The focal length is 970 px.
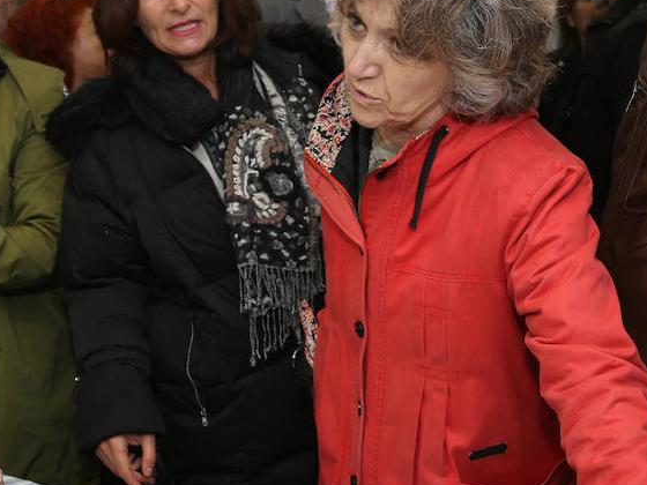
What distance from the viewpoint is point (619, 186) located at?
1.49m

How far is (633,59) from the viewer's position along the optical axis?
2.13m

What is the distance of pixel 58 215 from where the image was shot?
2.03 meters

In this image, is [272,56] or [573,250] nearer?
[573,250]

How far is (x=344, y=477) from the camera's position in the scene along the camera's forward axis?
1485 millimetres

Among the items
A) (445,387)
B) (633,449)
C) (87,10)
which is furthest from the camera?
(87,10)

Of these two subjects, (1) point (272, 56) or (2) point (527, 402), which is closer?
(2) point (527, 402)

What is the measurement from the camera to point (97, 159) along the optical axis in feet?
6.07

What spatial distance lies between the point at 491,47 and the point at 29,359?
132 cm

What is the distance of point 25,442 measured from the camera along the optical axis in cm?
212

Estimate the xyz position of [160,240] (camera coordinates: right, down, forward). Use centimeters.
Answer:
(-30, 0, 179)

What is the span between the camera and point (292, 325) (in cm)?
181

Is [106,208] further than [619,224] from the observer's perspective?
Yes

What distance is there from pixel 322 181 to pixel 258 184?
0.36m

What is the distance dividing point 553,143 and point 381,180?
0.80 ft

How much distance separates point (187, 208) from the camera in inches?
71.0

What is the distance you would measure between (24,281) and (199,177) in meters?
0.46

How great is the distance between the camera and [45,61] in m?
2.93

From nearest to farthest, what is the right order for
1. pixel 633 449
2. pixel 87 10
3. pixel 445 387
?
pixel 633 449 < pixel 445 387 < pixel 87 10

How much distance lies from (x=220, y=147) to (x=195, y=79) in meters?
0.15

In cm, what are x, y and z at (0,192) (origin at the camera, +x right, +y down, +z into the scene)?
(-69, -11, 205)

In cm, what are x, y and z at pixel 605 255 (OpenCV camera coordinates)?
(43, 2, 151)

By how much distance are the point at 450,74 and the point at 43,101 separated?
1.13 metres
